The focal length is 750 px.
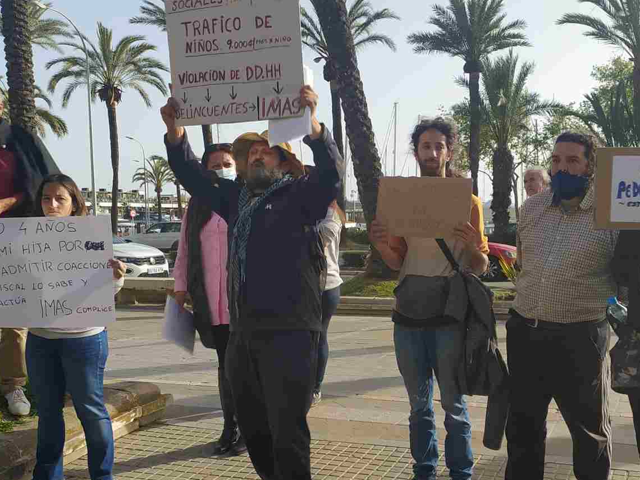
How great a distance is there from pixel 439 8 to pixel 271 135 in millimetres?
28005

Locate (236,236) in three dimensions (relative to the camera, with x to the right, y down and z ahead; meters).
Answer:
(-0.37, -0.01, 3.39)

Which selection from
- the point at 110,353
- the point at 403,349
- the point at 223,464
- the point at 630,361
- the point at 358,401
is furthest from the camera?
the point at 110,353

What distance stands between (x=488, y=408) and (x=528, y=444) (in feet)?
0.84

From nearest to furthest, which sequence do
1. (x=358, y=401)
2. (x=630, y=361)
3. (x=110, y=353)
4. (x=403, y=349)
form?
(x=630, y=361) → (x=403, y=349) → (x=358, y=401) → (x=110, y=353)

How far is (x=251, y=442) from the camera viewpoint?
3.50 meters

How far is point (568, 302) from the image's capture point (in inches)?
123

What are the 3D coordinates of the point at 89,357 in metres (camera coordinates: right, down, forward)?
(-1.15, 0.59, 3.86)

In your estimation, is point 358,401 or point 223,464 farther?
point 358,401

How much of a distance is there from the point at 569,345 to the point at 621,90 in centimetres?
2728

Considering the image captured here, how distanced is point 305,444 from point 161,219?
245ft

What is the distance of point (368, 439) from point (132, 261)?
40.9 feet

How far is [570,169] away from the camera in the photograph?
323cm

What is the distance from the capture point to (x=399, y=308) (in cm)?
364

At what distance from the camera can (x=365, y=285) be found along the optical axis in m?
12.9

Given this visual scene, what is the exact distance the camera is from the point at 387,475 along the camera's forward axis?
4.07m

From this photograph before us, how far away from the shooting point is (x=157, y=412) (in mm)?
5363

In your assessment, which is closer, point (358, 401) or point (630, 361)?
point (630, 361)

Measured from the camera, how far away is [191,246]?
468 centimetres

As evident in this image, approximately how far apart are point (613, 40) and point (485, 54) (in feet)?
17.0

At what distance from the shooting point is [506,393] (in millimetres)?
3433

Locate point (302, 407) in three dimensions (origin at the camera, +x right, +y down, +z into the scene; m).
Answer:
(-0.07, 0.73, 3.28)

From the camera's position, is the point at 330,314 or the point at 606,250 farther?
the point at 330,314
